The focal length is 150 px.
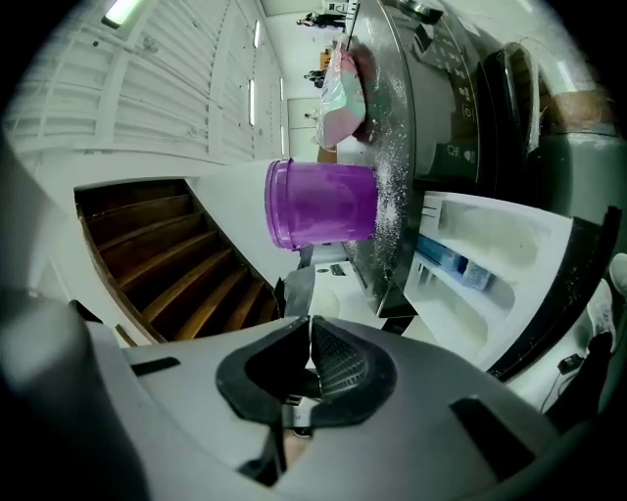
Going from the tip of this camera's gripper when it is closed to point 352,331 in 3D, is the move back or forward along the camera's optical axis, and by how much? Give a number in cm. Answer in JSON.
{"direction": "back", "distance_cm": 2.5}

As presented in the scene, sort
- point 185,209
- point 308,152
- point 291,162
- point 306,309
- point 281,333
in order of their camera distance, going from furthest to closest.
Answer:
point 308,152
point 185,209
point 306,309
point 291,162
point 281,333

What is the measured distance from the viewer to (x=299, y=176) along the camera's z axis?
7.92 inches

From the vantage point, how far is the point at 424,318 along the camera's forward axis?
0.508ft

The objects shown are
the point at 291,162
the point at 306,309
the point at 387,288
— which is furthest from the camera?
the point at 306,309

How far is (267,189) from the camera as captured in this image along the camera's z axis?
196 mm

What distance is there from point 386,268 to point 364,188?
119 mm

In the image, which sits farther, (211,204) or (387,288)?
(211,204)

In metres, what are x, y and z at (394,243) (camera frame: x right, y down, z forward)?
(0.096, -0.004, 0.162)

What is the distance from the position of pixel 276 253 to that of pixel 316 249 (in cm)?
67.5

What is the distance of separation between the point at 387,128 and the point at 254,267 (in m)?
1.81

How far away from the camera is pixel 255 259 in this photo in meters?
1.70

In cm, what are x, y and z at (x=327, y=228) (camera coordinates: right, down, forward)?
(2.3, -2.8, 22.6)

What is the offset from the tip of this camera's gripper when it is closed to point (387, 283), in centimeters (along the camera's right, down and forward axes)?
(10.5, -0.4, 7.4)

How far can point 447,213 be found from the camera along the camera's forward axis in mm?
156

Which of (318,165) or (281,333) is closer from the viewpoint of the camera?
(281,333)

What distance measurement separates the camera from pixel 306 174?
20.4 cm

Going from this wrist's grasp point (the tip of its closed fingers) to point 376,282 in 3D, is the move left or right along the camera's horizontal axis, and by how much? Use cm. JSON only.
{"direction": "right", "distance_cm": 10.6}

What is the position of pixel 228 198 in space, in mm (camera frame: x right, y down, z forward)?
(-962, -551, 1514)

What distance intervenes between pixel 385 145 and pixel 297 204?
14.3cm

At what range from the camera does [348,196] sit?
0.20m

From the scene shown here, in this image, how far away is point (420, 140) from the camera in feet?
0.34

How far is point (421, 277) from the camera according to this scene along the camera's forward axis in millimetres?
200

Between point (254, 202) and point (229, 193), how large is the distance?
1.043ft

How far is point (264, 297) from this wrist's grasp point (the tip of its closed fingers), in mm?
1826

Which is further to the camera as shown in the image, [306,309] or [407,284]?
[306,309]

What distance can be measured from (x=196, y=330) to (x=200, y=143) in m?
2.38
